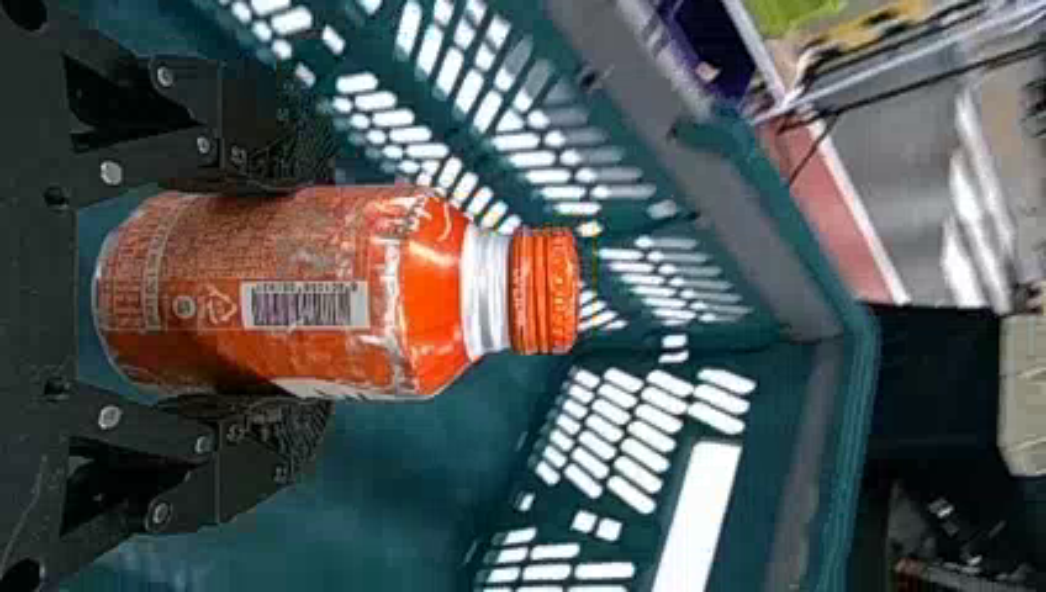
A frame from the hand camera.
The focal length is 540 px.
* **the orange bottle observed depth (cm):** 15.3
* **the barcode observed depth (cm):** 14.3
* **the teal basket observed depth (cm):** 28.0
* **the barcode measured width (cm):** 1.3
